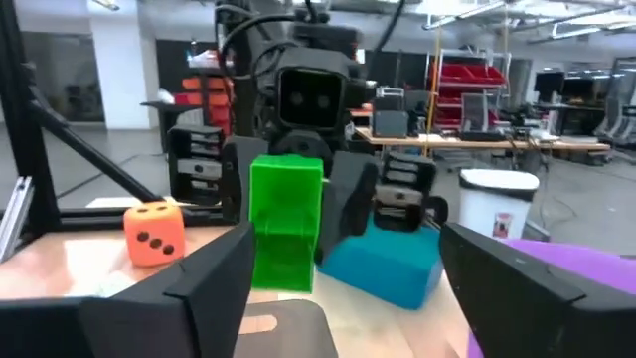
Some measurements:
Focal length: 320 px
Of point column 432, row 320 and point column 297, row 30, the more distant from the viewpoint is point column 432, row 320.
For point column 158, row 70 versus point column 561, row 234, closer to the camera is point column 561, row 234.
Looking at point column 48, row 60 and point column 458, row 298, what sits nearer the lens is point column 458, row 298.
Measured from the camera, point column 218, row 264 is 7.5 cm away.
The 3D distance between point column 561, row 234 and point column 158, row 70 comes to 490.9 cm.
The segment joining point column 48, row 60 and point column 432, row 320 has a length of 583.7 cm.
